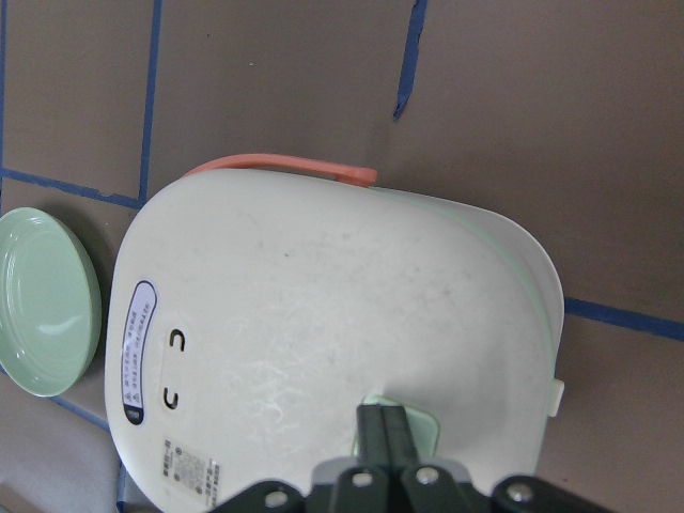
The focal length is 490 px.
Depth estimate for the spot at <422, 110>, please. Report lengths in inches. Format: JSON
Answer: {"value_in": 13.1}
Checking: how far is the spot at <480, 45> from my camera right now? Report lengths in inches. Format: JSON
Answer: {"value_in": 12.3}
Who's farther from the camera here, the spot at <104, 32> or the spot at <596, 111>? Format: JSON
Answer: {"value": "spot at <104, 32>"}
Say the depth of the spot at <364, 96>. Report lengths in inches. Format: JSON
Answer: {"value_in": 13.8}
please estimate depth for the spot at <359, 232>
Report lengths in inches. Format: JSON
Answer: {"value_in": 6.4}
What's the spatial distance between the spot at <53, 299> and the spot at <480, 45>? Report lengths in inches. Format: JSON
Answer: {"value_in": 19.5}
